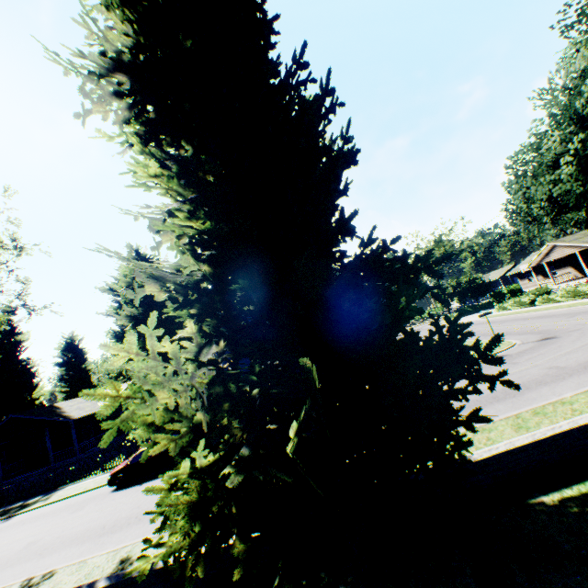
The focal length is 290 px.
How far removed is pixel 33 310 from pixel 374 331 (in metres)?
18.0

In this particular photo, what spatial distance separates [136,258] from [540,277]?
190 feet

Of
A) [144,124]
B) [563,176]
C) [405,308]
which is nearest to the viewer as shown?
[405,308]

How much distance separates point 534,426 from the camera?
8.49 metres

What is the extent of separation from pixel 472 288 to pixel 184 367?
58.9 m

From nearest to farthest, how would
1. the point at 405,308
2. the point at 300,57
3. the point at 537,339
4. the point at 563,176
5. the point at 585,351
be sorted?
the point at 405,308 → the point at 300,57 → the point at 585,351 → the point at 537,339 → the point at 563,176

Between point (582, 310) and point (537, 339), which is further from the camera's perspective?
point (582, 310)

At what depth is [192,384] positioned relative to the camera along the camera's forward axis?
467 cm

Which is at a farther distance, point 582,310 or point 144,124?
point 582,310

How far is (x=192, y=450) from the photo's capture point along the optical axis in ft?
19.8

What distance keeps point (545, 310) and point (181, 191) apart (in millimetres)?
34875

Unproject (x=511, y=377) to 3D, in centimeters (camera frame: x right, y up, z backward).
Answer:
(998, -382, -1350)

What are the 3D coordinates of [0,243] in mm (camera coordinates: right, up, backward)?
(-15148, 2584, -15172)

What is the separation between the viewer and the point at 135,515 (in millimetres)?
11930

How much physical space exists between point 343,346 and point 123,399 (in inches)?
139

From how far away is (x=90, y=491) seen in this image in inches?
706

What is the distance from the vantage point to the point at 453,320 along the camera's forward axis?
6.30m

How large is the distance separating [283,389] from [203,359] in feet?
5.15

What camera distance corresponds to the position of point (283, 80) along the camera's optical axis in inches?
272

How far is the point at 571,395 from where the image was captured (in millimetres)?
9617

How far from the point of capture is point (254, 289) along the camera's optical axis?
453 centimetres

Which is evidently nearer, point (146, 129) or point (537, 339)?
point (146, 129)

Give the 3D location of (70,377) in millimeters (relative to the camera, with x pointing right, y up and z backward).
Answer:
(-34932, -12983, -45906)
